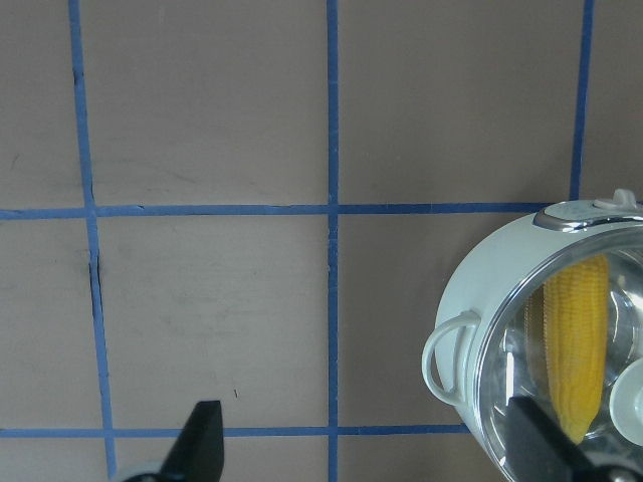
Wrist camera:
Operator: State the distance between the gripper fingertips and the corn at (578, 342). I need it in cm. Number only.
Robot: 30.2
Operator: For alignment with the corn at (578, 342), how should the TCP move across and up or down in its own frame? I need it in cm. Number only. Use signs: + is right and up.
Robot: (19.9, -5.0)
